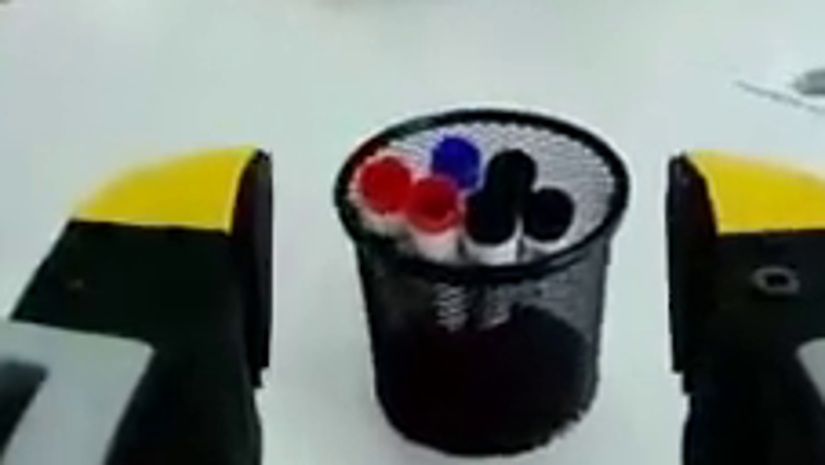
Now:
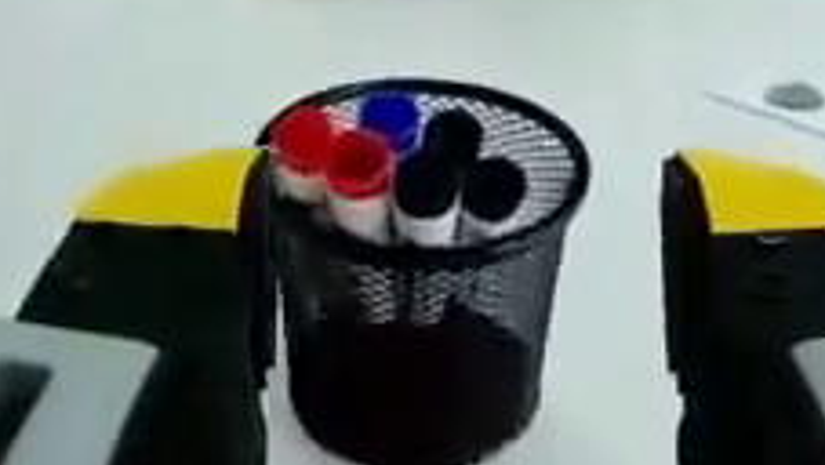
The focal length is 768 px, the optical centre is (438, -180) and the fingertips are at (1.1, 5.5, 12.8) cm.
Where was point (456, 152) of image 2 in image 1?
[515, 186]
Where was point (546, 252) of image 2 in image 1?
[595, 260]
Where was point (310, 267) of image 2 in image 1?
[393, 287]
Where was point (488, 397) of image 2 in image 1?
[551, 386]
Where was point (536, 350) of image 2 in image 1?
[591, 344]
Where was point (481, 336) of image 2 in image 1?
[543, 334]
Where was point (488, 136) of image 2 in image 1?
[541, 166]
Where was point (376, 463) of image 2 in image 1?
[452, 448]
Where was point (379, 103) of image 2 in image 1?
[446, 147]
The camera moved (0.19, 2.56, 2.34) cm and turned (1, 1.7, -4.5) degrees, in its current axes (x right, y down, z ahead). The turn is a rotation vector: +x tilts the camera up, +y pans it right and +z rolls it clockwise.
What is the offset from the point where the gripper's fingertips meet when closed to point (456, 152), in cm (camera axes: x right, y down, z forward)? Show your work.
In image 1: (515, 186)
Lens distortion: too large to triangulate
Depth: about 15.1 cm
Right of the camera: about 0.4 cm
Down from the camera: about 7.0 cm
From the fingertips = (right, down, depth) - fingertips = (0.4, 7.0, 15.1) - (1.1, 5.5, 12.8) = (-0.7, 1.5, 2.3) cm
Would closing now pinch that exact spot? no
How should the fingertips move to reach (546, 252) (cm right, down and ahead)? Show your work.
In image 1: (595, 260)
Lens distortion: too large to triangulate
Depth: about 16.5 cm
Right of the camera: about 2.6 cm
Down from the camera: about 10.6 cm
From the fingertips = (right, down, depth) - fingertips = (2.6, 10.6, 16.5) - (1.1, 5.5, 12.8) = (1.5, 5.1, 3.7) cm
Would closing now pinch that exact spot? no
